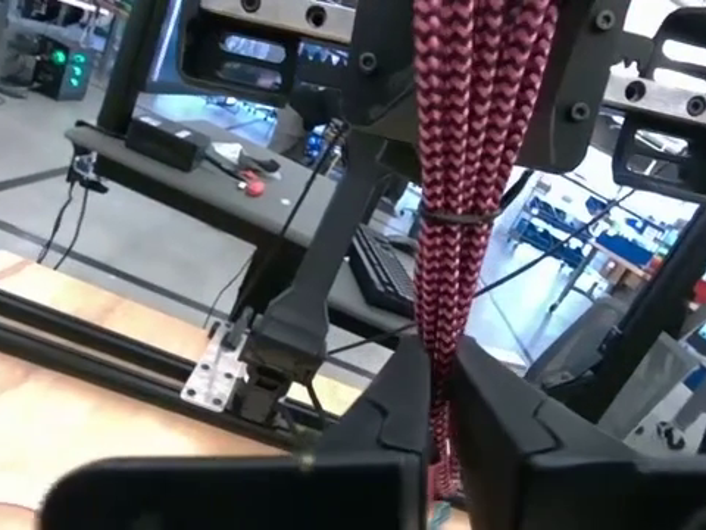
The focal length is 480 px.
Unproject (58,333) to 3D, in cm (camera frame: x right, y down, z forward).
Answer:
(-34.1, 8.0, 57.7)

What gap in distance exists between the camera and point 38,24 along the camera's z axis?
4.022 metres

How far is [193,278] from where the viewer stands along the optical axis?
2697 millimetres

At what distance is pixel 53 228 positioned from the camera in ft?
8.611

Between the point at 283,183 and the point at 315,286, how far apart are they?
0.592 meters

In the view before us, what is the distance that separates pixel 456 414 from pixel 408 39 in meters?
0.098

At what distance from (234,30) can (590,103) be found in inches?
4.37

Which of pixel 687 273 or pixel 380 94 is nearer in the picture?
pixel 380 94

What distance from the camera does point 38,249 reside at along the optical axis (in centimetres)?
242.6

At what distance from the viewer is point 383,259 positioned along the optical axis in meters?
1.087

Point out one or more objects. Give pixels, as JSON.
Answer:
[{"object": "thin tie", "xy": [453, 217]}, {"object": "braided strands", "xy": [443, 312]}]

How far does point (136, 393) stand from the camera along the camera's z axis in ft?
1.791

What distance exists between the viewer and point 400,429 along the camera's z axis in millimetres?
65

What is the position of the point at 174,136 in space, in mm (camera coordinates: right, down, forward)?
(-312, -226, 864)

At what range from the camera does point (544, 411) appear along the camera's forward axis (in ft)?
0.223

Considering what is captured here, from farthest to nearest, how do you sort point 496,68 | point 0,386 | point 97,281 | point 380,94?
point 97,281
point 0,386
point 380,94
point 496,68

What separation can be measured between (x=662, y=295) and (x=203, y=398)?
1.754 feet

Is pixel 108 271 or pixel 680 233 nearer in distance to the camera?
pixel 680 233
